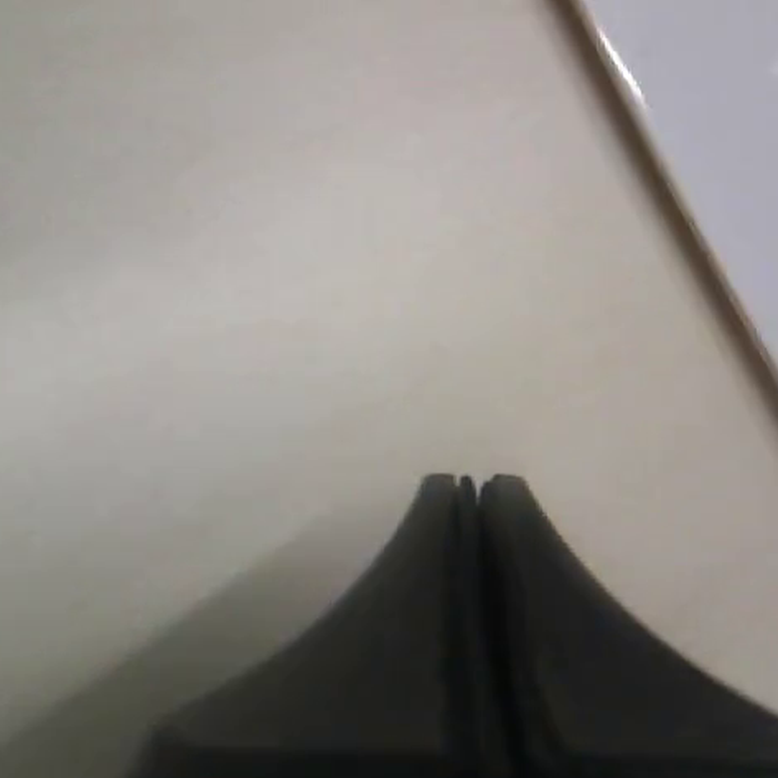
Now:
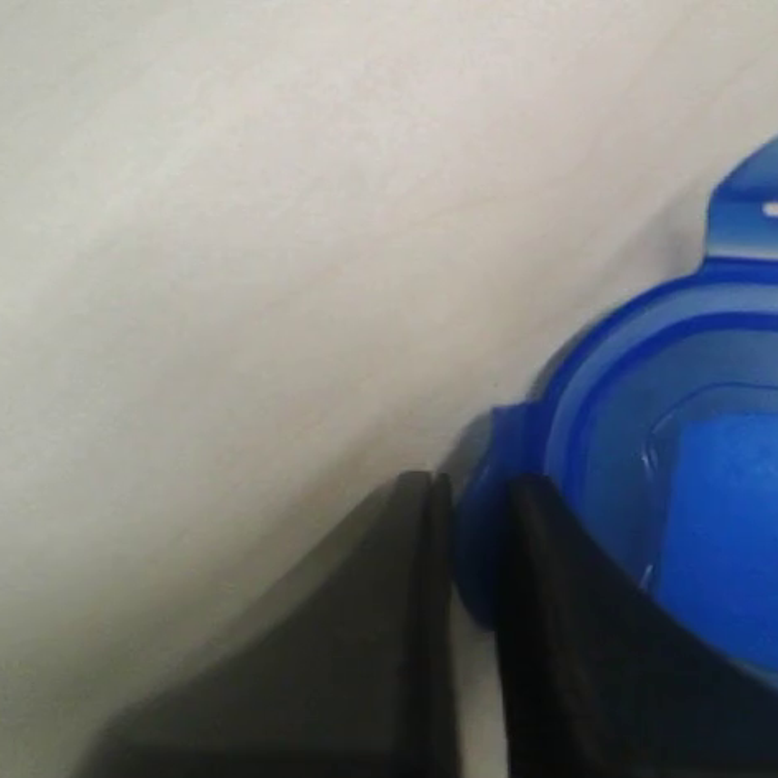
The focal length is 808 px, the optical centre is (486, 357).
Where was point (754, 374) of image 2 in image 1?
out of view
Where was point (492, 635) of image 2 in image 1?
on the gripper
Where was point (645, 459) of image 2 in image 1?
out of view
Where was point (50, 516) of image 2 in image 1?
out of view
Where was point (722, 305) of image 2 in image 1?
out of view
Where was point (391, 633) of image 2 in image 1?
on the gripper
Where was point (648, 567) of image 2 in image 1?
out of view
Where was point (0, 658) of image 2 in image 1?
out of view
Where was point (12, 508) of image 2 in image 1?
out of view
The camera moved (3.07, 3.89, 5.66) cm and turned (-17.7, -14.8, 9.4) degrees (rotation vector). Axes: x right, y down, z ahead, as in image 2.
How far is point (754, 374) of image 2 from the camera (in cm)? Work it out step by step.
Same point in image 1: out of view, so can't triangulate
Estimated depth ≈ 12.2 cm
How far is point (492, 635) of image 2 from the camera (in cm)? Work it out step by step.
Same point in image 1: it moves with the camera, so can't triangulate
Estimated depth ≈ 9.3 cm
